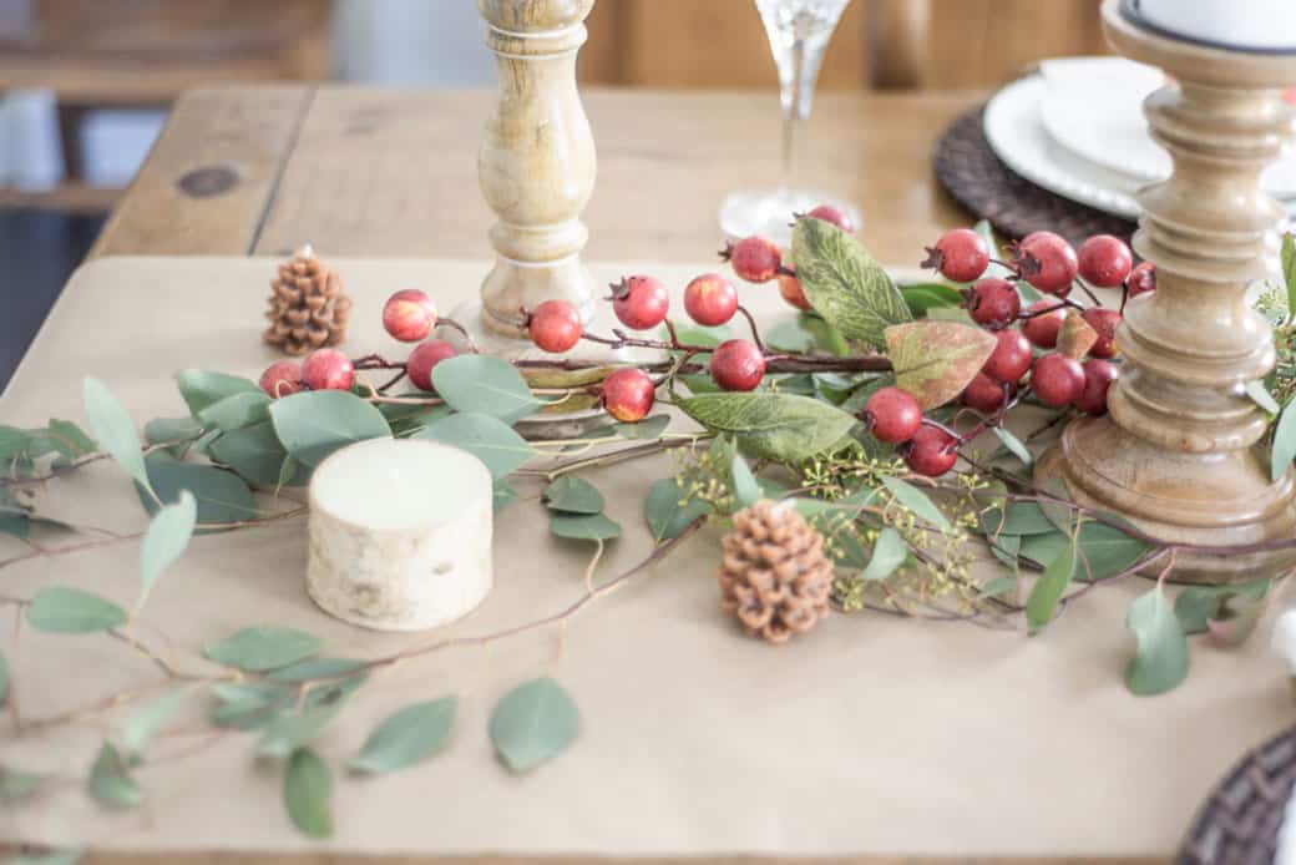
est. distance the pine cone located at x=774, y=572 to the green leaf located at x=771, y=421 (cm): 9
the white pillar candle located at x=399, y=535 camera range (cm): 88
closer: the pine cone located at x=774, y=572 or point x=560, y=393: pine cone located at x=774, y=572
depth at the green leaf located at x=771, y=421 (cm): 96
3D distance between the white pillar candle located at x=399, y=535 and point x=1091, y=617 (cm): 29
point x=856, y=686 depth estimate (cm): 88
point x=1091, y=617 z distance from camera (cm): 93
